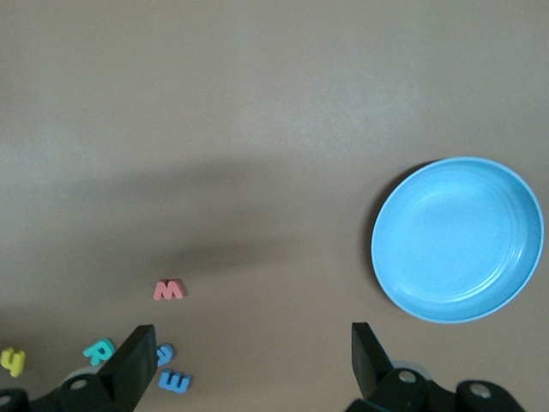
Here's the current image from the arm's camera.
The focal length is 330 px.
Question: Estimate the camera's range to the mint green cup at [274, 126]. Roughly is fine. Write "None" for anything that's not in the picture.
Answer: None

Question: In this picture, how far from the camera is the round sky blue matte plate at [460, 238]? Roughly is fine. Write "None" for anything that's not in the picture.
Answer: I'd estimate 0.40 metres.

